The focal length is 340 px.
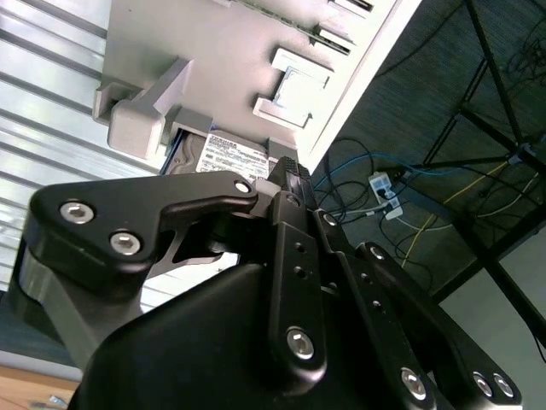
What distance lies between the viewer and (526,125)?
3.886ft

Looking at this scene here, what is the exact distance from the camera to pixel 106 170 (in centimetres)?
37.8

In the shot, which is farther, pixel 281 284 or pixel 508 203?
pixel 508 203

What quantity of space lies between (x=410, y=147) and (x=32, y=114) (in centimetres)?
117.0

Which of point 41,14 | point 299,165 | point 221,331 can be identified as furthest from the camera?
point 41,14

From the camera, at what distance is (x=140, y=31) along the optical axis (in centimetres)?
29.3

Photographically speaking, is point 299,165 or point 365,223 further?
point 365,223

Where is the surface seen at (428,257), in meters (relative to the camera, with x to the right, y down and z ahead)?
(0.715, 0.247, 1.528)

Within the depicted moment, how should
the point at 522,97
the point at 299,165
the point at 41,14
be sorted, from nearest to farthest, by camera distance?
the point at 299,165 < the point at 41,14 < the point at 522,97

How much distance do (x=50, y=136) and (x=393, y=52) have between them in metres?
1.02

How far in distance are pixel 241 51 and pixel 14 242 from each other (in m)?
0.38

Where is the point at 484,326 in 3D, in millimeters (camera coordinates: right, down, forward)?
(884, 514, 1389)

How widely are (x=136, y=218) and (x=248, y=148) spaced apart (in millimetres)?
258

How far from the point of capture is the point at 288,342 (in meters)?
0.06

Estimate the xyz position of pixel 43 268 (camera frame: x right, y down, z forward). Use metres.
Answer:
(-0.049, 0.014, 0.071)

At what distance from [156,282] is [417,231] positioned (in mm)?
1245

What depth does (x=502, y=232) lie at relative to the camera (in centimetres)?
143.7

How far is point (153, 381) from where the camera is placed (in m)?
0.05

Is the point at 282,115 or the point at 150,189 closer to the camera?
the point at 150,189

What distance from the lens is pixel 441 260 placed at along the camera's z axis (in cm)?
153.5

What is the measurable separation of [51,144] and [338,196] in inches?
43.86

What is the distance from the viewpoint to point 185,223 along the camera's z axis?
96 mm

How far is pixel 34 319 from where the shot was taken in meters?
0.08
